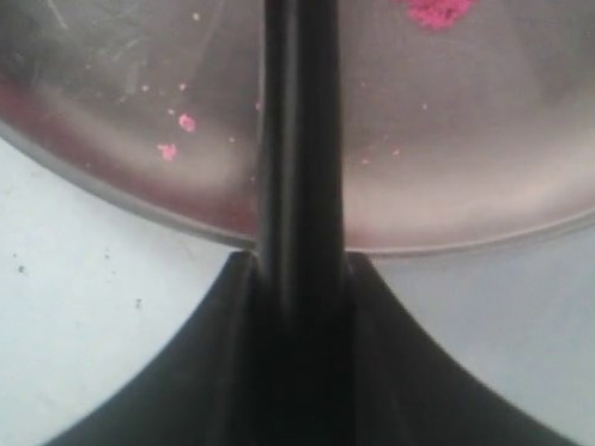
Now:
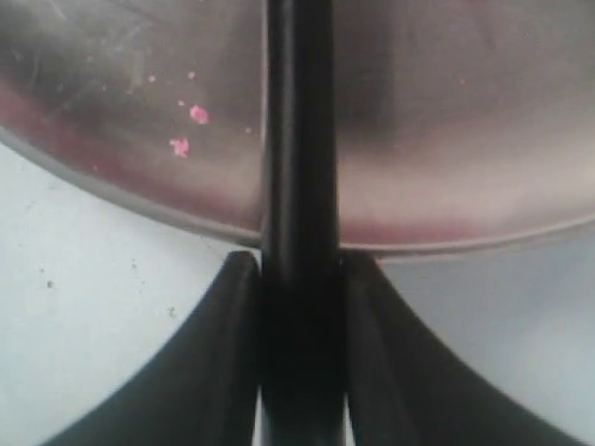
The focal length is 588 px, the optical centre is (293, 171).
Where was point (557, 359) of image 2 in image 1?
[494, 368]
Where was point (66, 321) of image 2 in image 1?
[33, 306]
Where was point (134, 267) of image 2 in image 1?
[107, 257]
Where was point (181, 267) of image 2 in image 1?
[152, 260]
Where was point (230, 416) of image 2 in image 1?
on the gripper
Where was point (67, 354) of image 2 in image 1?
[31, 339]
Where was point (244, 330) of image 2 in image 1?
on the gripper
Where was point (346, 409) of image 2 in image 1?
on the gripper
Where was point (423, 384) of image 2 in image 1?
on the gripper
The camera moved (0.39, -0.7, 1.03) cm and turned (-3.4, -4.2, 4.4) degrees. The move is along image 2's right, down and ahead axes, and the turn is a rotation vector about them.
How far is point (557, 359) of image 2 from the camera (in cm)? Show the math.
Match in image 1: (494, 368)
Lens distortion: small
With the camera's turn undone = (494, 368) rotated by (3.4, 4.2, -4.4) degrees = (553, 317)
Parallax in y = 317 - 359 = -42 px
Pixels from centre = 317 - 171 = 146 px
Depth = (focal length · move down - pixels from centre · move ahead) / parallax = (588 · (-0.7) - 146 · 1.03) / (-42) = (-411.6 - 150.38) / (-42) = -561.98 / (-42) = 13.4 cm
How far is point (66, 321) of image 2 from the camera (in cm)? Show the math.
Match in image 1: (33, 306)
Lens distortion: small
With the camera's turn undone = (33, 306) rotated by (3.4, 4.2, -4.4) degrees = (95, 284)
Parallax in y = 284 - 321 = -37 px
Pixels from centre = 284 - 171 = 113 px
Depth = (focal length · move down - pixels from centre · move ahead) / parallax = (588 · (-0.7) - 113 · 1.03) / (-37) = (-411.6 - 116.39) / (-37) = -527.99 / (-37) = 14.3 cm
